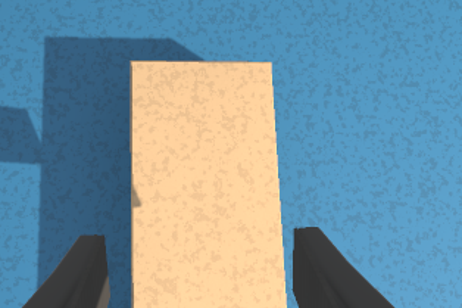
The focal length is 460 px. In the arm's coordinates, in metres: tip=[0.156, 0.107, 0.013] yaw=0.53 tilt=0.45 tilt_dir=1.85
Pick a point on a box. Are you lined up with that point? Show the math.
Box: pixel (205, 220)
Where the gripper would land: (184, 253)
Offset right in the picture ≈ 0.008 m
Offset up in the picture ≈ 0.012 m
Picture right, in the arm's axes = (cos(yaw), sin(yaw)) = (cos(0.53), sin(0.53)) = (0.863, 0.506)
Picture up, in the arm's axes = (-sin(yaw), cos(yaw)) = (-0.506, 0.863)
Move = offset right × picture right + offset up × picture up = 0.008 × (0.863, 0.506) + 0.012 × (-0.506, 0.863) = (0.001, 0.014) m
New position = tip + move = (0.156, 0.107) + (0.001, 0.014) = (0.157, 0.121) m
Length of the move = √(0.001² + 0.014²) = 0.014 m
Lined up (within 0.02 m)? 0.014 < 0.02, so yes
